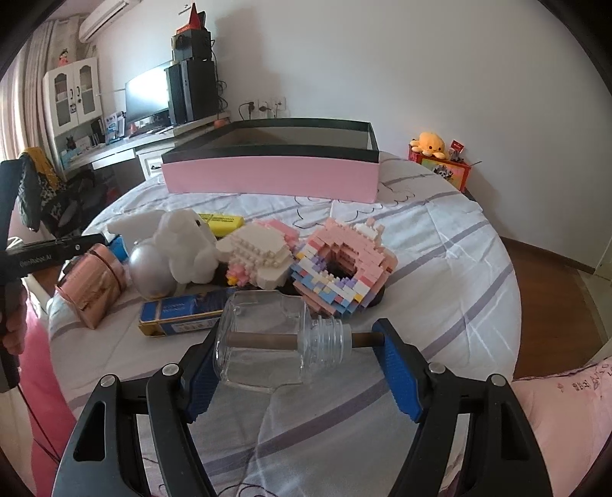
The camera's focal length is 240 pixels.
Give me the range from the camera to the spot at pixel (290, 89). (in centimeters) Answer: 104.8 cm
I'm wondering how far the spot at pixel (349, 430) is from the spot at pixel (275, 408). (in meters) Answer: 0.034 m
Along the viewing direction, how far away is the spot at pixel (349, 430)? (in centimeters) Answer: 8.1 cm
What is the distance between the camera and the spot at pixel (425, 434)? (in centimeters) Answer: 4.2 cm
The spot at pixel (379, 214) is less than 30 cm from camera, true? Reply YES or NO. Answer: YES
